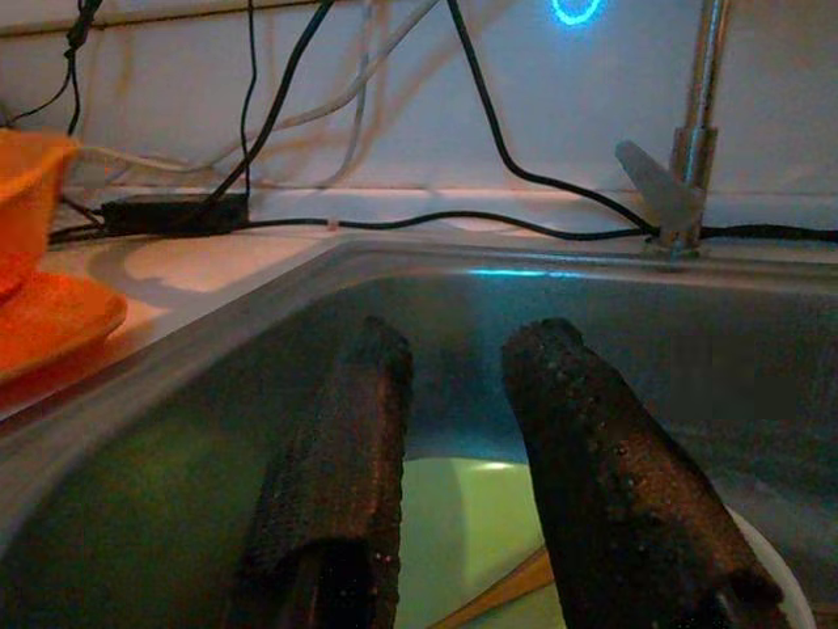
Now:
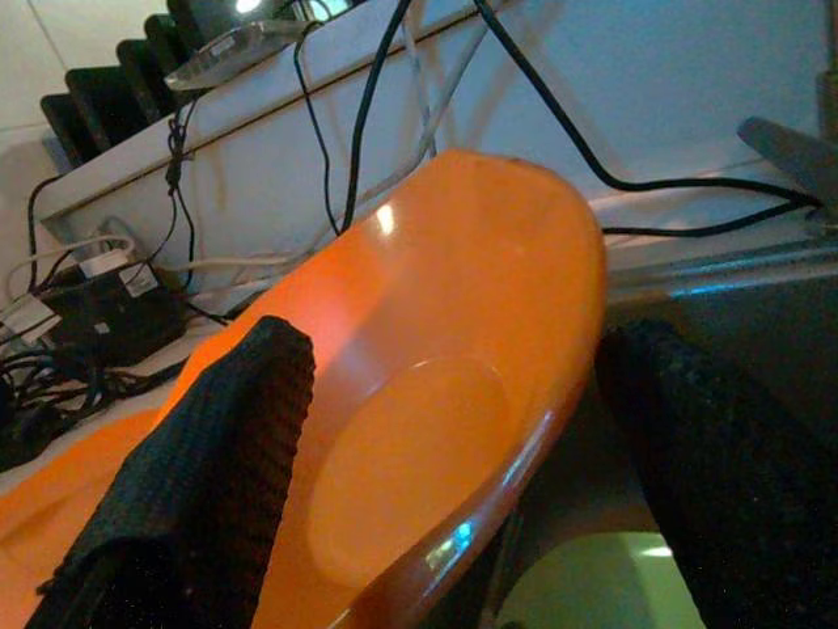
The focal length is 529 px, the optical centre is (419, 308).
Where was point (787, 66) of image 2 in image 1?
[660, 117]
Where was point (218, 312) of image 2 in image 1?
[88, 206]
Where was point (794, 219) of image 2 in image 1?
[637, 241]
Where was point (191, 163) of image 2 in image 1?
[98, 35]
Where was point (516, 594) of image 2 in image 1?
hidden
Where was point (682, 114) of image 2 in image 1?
[578, 132]
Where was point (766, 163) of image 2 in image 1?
[629, 190]
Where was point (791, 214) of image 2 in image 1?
[636, 237]
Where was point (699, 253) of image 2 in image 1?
[564, 249]
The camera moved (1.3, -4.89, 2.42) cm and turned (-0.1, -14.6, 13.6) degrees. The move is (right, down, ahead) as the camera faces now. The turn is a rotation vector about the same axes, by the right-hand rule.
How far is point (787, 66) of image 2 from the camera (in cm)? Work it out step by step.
Match in image 1: (660, 117)
Lens distortion: small
Without the rotation = (660, 117) rotated by (0.1, 14.6, -13.6) degrees = (782, 9)
Parallax in y = 9 - 66 = -57 px
Pixels from centre = 9 - 308 = -299 px
Depth = (focal length * move down - pixels from centre * move ahead) / parallax = (529 * (-4.89) - (-299) * 2.42) / (-57) = (-2586.81 - (-723.58)) / (-57) = -1863.23 / (-57) = 32.7 cm
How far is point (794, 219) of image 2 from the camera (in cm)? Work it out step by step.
Match in image 1: (637, 241)
Lens distortion: small
Without the rotation = (637, 241) rotated by (0.1, 14.6, -13.6) degrees = (789, 155)
Parallax in y = 155 - 219 = -64 px
Pixels from centre = 155 - 308 = -153 px
Depth = (focal length * move down - pixels from centre * move ahead) / parallax = (529 * (-4.89) - (-153) * 2.42) / (-64) = (-2586.81 - (-370.26)) / (-64) = -2216.55 / (-64) = 34.6 cm
